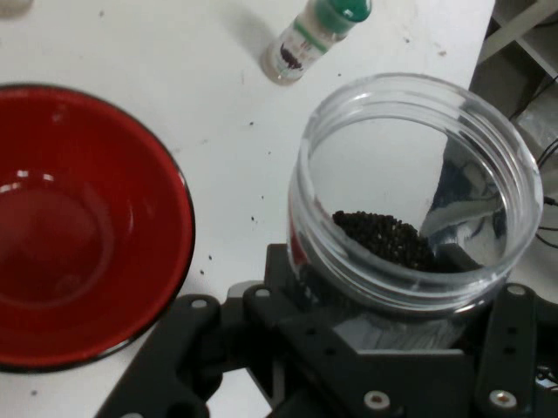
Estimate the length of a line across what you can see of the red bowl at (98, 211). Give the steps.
True span ≈ 14.4 cm
Edge pixels: (97, 98), (97, 358)
Span in pixels = 358 - 98 = 260 px
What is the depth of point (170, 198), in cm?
31.5
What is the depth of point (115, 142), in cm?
31.8
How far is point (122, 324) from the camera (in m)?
0.28
